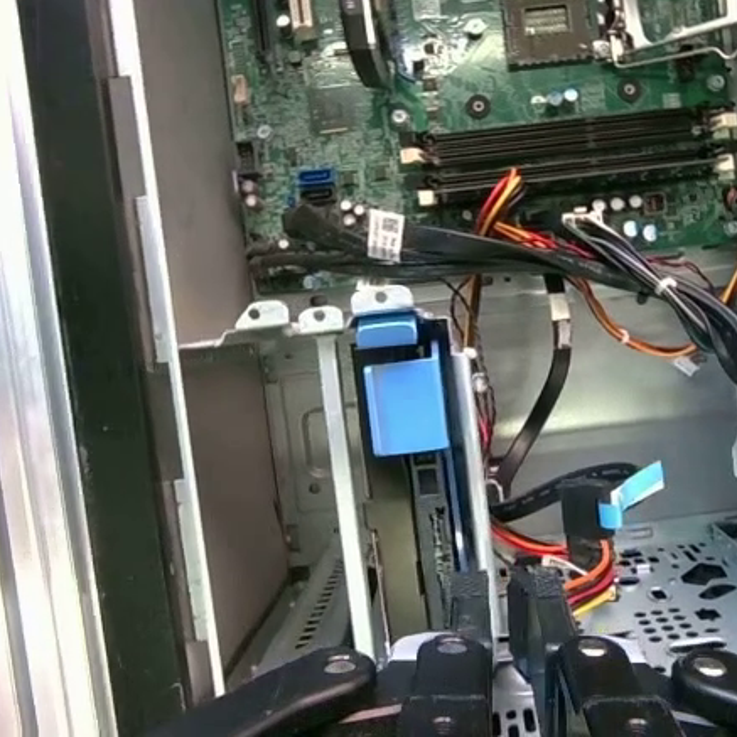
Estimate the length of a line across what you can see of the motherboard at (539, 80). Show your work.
Real size ≈ 24.3 cm
Edges: (231, 112), (724, 61)
Apparent size = √((724 − 231)² + (112 − 61)²) = 496 px
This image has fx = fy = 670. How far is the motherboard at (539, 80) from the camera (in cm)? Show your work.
Depth = focal length × real size ÷ apparent size = 670 × 24.3 ÷ 496 = 32.8 cm
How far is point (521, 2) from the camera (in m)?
0.325
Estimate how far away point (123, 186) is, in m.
0.174
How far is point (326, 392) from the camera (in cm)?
19.3
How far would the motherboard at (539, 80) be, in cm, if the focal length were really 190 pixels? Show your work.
Depth = focal length × real size ÷ apparent size = 190 × 24.3 ÷ 496 = 9.3 cm
